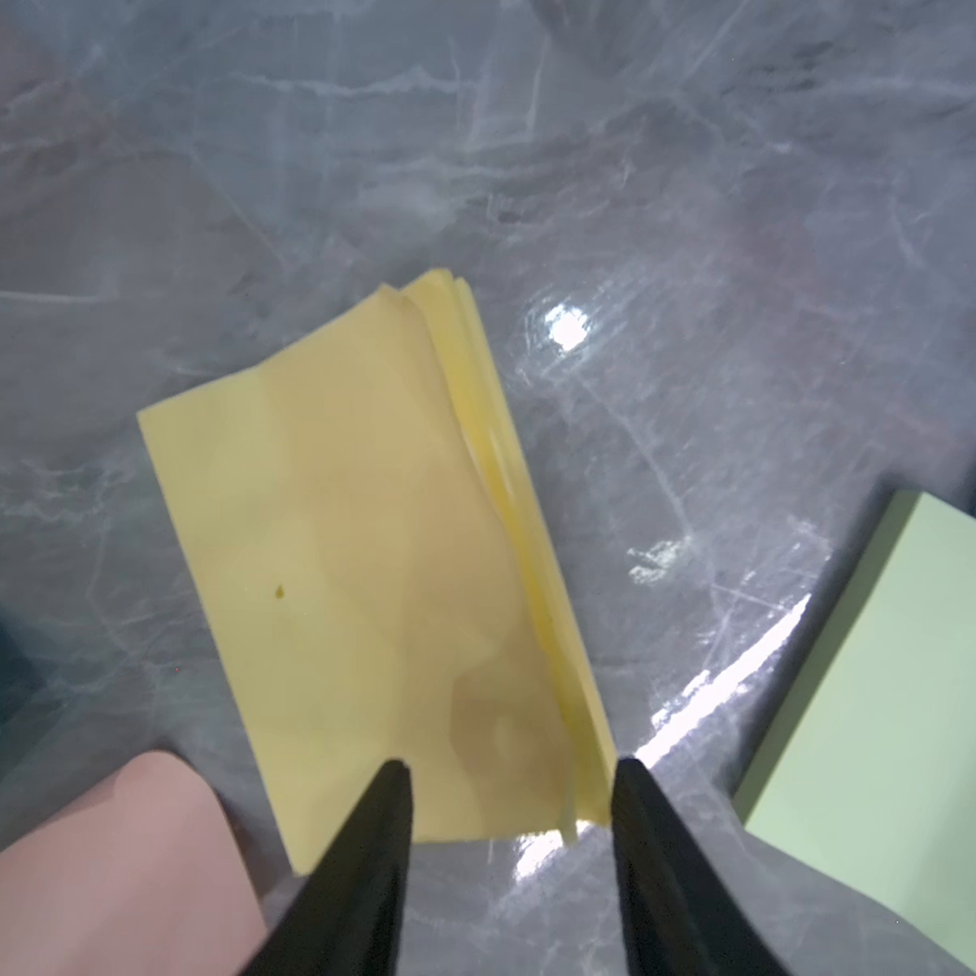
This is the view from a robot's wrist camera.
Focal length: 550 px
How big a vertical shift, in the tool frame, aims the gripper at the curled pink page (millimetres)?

down: 54 mm

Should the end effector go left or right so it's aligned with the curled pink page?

left

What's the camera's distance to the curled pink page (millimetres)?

~132 mm

